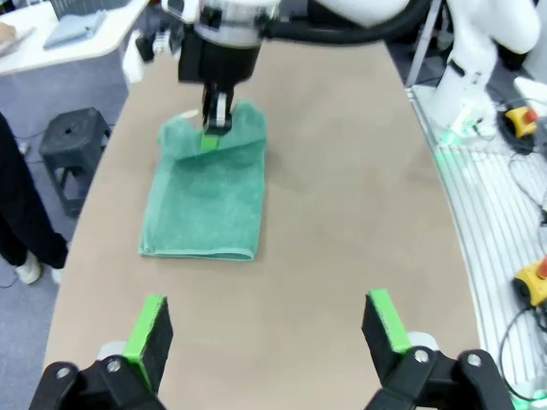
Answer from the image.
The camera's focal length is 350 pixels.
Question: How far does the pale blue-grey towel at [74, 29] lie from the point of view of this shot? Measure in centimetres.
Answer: 84.3 centimetres

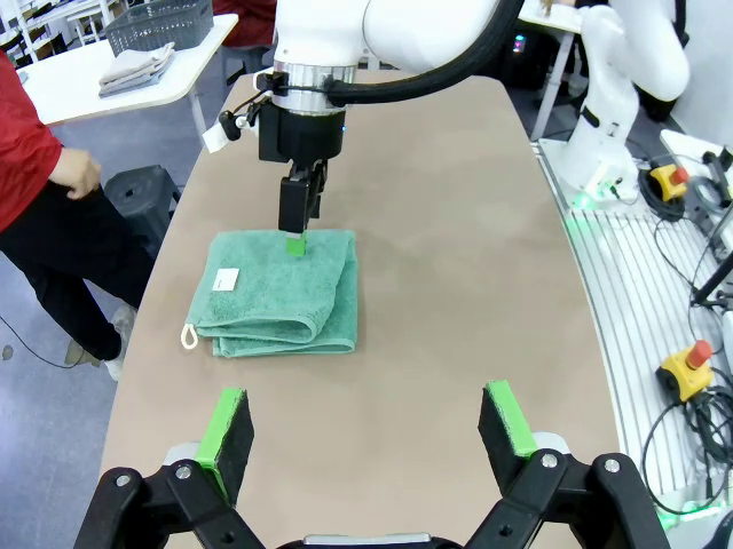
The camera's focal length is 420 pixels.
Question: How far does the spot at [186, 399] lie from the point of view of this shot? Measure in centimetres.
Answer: 43.0 centimetres

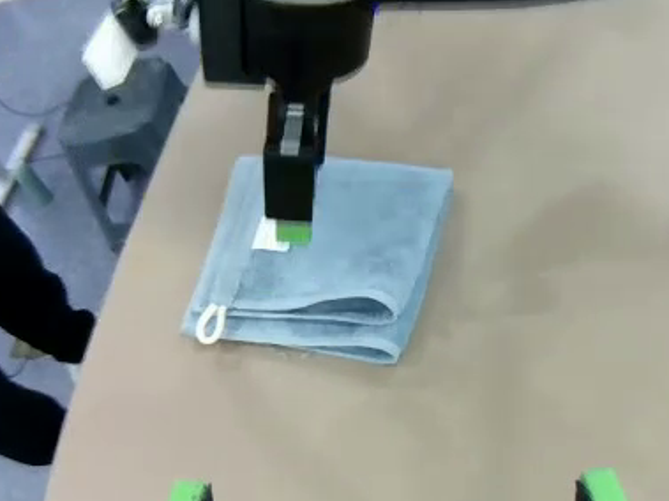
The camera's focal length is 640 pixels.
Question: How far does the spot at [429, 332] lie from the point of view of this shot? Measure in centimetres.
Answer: 46.8 centimetres

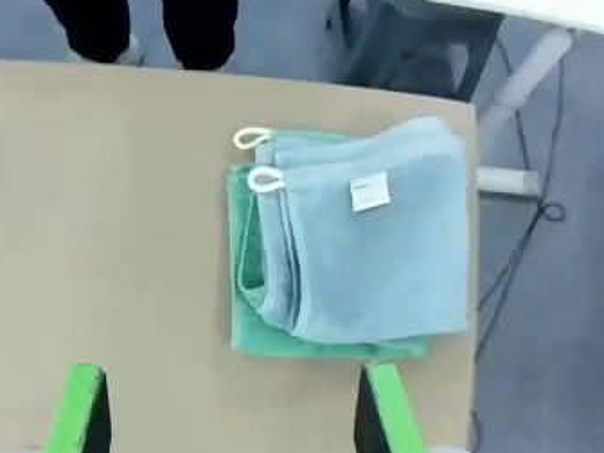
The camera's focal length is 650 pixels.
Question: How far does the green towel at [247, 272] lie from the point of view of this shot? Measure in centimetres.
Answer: 54.9 centimetres

